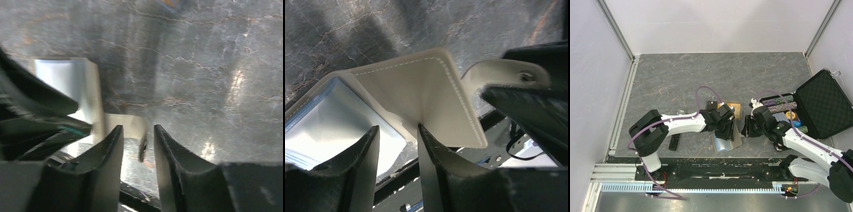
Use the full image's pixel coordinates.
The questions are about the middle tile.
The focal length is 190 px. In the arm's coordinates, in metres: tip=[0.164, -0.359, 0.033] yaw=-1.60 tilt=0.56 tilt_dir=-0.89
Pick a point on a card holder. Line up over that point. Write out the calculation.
Card holder: at (422, 94)
Going straight down, the gripper lands at: (391, 121)
Error right in the picture ≈ 0.009 m
Error up in the picture ≈ 0.036 m
Picture right, in the arm's axes = (cos(yaw), sin(yaw)) = (cos(-1.60), sin(-1.60)) = (-0.029, -1.000)
Picture up, in the arm's axes = (-sin(yaw), cos(yaw)) = (1.000, -0.029)
Move = error right * picture right + error up * picture up = 0.009 * (-0.029, -1.000) + 0.036 * (1.000, -0.029) = (0.036, -0.010) m
New position = tip + move = (0.164, -0.359) + (0.036, -0.010) = (0.200, -0.369) m
Length of the move = sqrt(0.036^2 + (-0.010)^2) = 0.037 m
Lined up already (within 0.02 m)? 0.037 >= 0.02, so no
